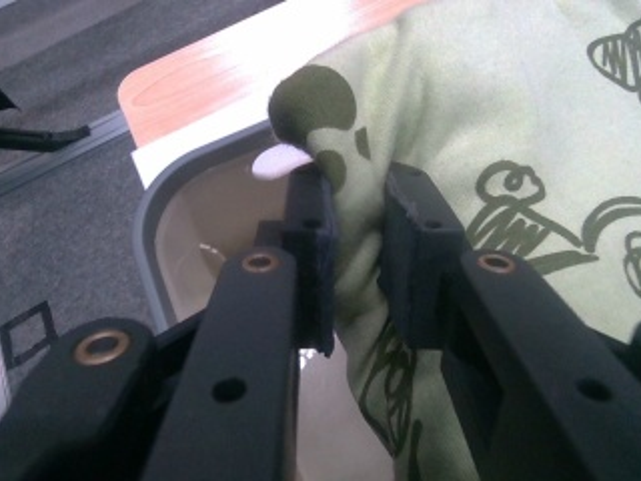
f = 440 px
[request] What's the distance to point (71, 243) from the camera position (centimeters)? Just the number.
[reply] 107.4
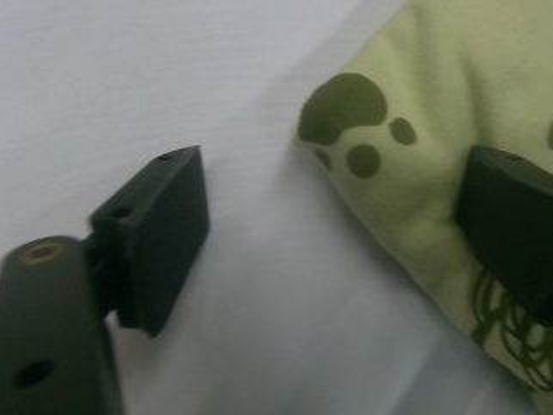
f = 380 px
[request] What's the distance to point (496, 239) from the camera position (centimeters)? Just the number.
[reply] 7.3
